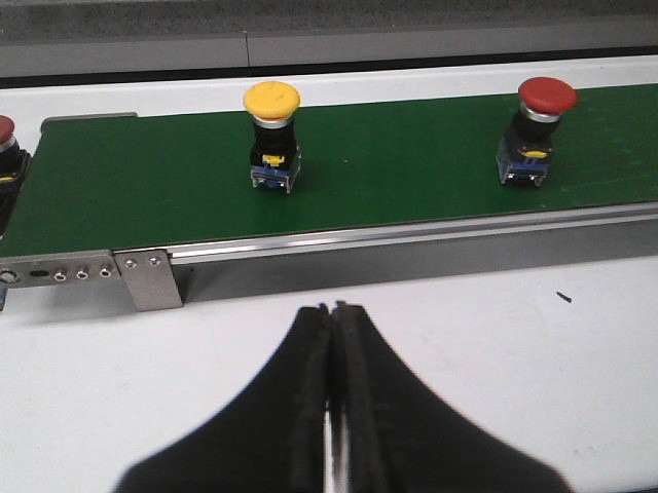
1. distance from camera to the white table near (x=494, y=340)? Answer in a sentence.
I'd estimate 37.3 centimetres.
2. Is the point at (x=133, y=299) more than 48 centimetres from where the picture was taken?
No.
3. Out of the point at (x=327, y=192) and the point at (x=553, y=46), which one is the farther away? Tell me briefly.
Probably the point at (x=553, y=46).
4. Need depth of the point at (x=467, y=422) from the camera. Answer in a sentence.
It's about 7.0 centimetres away.
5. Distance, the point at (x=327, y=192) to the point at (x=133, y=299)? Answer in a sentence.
I get 16.1 centimetres.
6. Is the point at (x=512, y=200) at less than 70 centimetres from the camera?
Yes.
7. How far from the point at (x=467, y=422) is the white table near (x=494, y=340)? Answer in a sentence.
I get 32.4 centimetres.
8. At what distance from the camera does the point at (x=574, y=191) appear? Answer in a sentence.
The point at (x=574, y=191) sits about 37.8 centimetres away.
